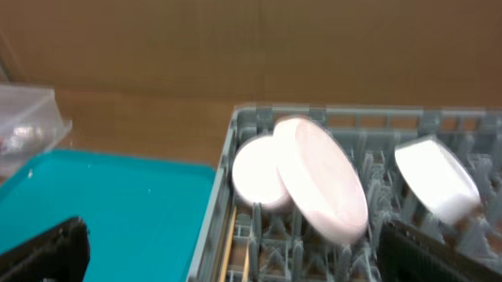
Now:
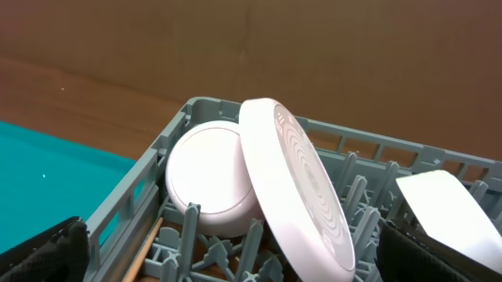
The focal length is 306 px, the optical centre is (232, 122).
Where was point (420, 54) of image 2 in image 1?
[419, 21]
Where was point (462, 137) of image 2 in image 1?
[470, 83]
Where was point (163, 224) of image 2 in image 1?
[237, 210]
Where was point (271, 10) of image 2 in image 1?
[280, 11]
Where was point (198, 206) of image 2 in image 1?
[259, 203]
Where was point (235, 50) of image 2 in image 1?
[257, 49]
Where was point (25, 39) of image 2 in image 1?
[85, 73]
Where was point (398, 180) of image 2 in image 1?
[396, 152]
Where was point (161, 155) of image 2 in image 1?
[226, 168]
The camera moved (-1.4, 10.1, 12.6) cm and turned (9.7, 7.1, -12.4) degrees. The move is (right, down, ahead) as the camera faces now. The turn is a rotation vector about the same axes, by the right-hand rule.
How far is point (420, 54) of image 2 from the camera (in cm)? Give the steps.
In image 1: (419, 21)
Lens distortion: small
Corrected for the turn = (419, 21) rotated by (-9.7, -7.1, 12.4) degrees = (376, 114)
Parallax in y = 114 - 54 = 60 px
Pixels from centre = 114 - 122 = -8 px
Depth = (focal length * move down - pixels from centre * move ahead) / parallax = (306 * 10.1 - (-8) * 12.6) / 60 = (3090.6 - (-100.8)) / 60 = 3191.4 / 60 = 53.2 cm
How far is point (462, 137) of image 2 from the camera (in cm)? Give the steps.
In image 1: (470, 83)
Lens distortion: small
Corrected for the turn = (470, 83) rotated by (-9.7, -7.1, 12.4) degrees = (413, 180)
Parallax in x = 413 - 462 = -49 px
Pixels from centre = 413 - 232 = 181 px
Depth = (focal length * move right - pixels from centre * move ahead) / parallax = (306 * (-1.4) - 181 * 12.6) / (-49) = (-428.4 - 2280.6) / (-49) = -2709 / (-49) = 55.3 cm
